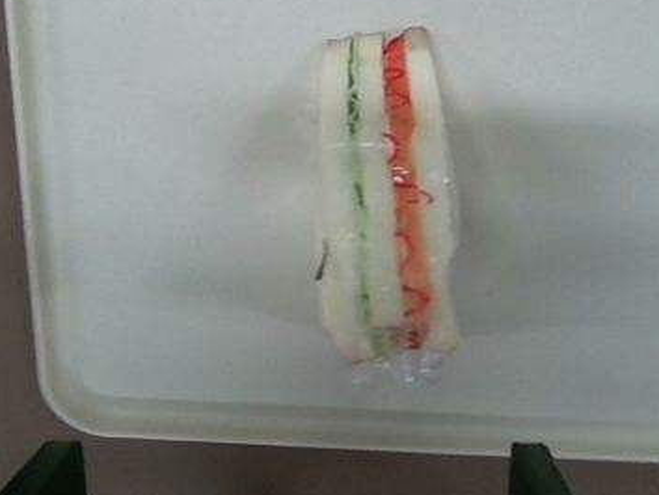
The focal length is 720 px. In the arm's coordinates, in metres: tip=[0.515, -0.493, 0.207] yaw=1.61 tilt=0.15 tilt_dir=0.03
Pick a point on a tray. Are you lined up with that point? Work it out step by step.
Tray: at (643, 88)
Where the gripper would land: (325, 240)
Offset right in the image ≈ 0.146 m
Offset up in the image ≈ 0.054 m
Image right, in the arm's axes = (cos(yaw), sin(yaw)) = (cos(1.61), sin(1.61)) = (-0.039, 0.999)
Image up, in the arm's axes = (-sin(yaw), cos(yaw)) = (-0.999, -0.039)
Move = offset right × image right + offset up × image up = 0.146 × (-0.039, 0.999) + 0.054 × (-0.999, -0.039) = (-0.060, 0.144) m
Target = tip + move = (0.515, -0.493) + (-0.060, 0.144) = (0.455, -0.349) m
Distance to move = √((-0.060)² + 0.144²) = 0.156 m
Lined up (within 0.02 m)? 0.156 ≥ 0.02, so no
